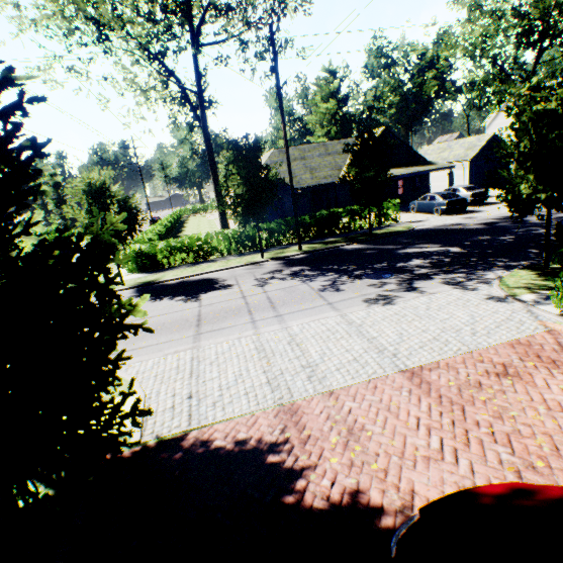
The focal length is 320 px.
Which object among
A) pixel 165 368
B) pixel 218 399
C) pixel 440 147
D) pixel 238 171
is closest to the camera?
pixel 218 399

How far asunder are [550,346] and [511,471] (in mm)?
4198

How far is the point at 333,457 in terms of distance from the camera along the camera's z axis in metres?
4.98

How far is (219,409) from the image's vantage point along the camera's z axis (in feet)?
22.2

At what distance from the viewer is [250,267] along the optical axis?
18014 mm

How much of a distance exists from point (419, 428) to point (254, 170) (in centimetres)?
1456

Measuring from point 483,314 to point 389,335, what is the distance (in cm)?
266

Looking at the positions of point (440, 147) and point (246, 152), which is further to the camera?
point (440, 147)

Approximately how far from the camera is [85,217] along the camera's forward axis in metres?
16.0

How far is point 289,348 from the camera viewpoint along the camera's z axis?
8.65 metres

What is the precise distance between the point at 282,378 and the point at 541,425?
451cm

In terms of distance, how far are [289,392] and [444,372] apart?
3191 millimetres

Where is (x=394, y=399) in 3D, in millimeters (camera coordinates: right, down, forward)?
(2073, 2172, 6190)

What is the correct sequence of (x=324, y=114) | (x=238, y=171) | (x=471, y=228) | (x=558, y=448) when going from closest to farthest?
(x=558, y=448) → (x=238, y=171) → (x=471, y=228) → (x=324, y=114)

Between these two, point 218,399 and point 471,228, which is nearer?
point 218,399

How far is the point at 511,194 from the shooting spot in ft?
37.2

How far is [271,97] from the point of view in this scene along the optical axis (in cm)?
7421

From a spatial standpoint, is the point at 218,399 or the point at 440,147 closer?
the point at 218,399

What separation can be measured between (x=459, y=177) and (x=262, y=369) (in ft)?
126

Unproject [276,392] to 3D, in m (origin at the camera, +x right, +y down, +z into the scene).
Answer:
(-0.13, 2.37, 7.05)

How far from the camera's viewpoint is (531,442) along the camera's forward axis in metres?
4.66

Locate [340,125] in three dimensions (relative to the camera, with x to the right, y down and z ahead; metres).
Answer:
(11.29, -30.38, 62.13)

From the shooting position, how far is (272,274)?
15917mm
